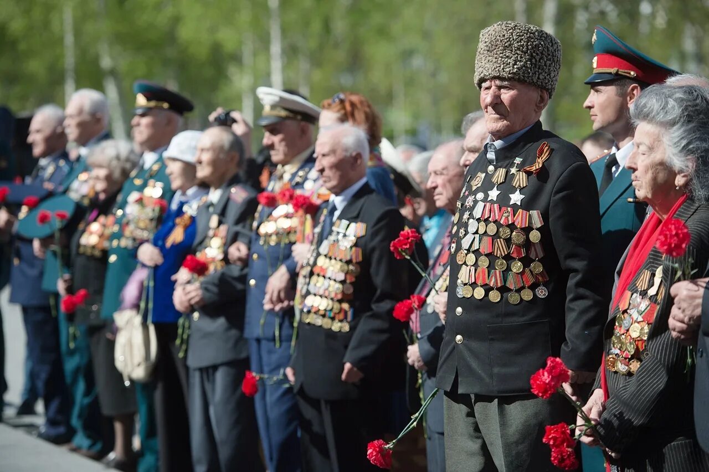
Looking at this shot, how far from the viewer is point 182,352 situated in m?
13.0

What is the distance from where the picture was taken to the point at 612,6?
43469 millimetres

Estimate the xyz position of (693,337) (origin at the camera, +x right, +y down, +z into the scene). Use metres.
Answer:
(1.03, 0.31, 6.25)

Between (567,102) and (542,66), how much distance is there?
45330 millimetres

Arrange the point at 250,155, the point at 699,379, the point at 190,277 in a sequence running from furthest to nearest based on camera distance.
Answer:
the point at 250,155 → the point at 190,277 → the point at 699,379

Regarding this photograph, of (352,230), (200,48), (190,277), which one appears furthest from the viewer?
(200,48)

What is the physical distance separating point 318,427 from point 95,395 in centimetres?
542

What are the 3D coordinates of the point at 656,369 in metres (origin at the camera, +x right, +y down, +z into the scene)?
(0.95, 0.42, 6.52)

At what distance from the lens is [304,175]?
1258cm

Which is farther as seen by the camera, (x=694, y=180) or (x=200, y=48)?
(x=200, y=48)

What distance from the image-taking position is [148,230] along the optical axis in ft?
46.6

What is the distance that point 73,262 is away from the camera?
15.5m

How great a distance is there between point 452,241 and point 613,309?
44.7 inches

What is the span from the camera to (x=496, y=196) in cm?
765

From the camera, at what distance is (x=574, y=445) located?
666 centimetres

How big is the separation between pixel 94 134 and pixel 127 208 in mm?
3109

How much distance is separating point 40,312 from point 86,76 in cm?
5286

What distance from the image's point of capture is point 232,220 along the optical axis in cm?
1277

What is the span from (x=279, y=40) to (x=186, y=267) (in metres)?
49.6

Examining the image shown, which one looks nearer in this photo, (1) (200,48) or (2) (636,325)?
(2) (636,325)

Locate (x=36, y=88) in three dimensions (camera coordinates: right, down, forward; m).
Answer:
(-11.39, -5.29, 73.87)

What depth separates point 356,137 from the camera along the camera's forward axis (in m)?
11.0

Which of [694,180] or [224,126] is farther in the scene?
[224,126]
